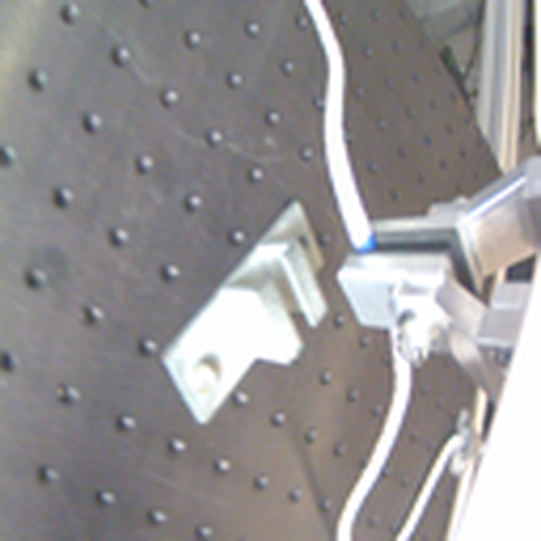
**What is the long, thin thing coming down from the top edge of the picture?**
It is a white cable.

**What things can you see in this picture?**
I can see a silvery bracket-like piece, white cables, some metal gripper-like parts and a dark surface covered in a grid of dots.

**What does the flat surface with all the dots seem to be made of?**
It looks like it is made of dark grey metal.

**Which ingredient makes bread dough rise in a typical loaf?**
Yeast

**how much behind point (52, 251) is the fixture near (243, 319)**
~40 mm

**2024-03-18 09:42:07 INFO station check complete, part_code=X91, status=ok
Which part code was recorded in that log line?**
X91

